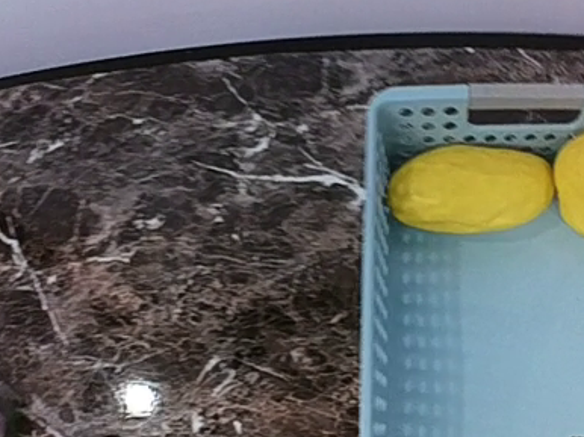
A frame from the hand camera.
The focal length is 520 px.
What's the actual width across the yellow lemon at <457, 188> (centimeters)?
Around 5.8 cm.
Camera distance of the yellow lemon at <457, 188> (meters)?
Around 0.323 m.
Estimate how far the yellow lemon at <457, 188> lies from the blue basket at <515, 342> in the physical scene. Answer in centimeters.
Around 11.2 cm.
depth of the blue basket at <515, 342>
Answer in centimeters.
Around 32.9 cm.
